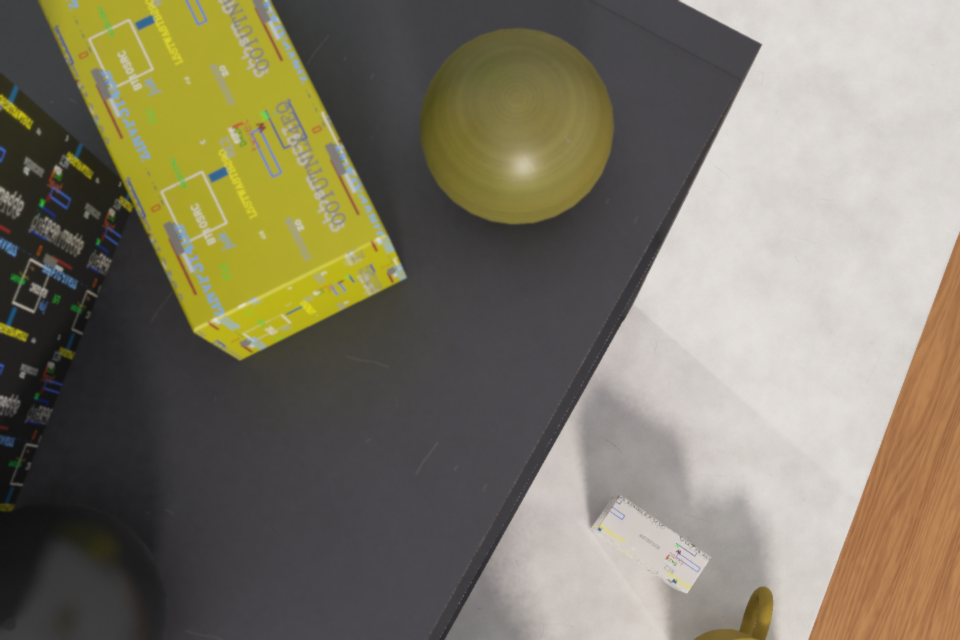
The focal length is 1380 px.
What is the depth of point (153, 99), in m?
0.437
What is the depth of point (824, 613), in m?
1.899
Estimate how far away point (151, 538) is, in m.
0.488
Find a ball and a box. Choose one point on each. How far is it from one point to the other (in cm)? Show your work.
Ball: at (516, 126), depth: about 44.0 cm
Box: at (650, 543), depth: about 97.7 cm
Offset across the image: about 24.5 cm
Depth offset = 97.7 - 44.0 = 53.7 cm
Total distance = sqrt(offset across the image^2 + depth offset^2) = sqrt(24.5^2 + 53.7^2) = 59.0 cm
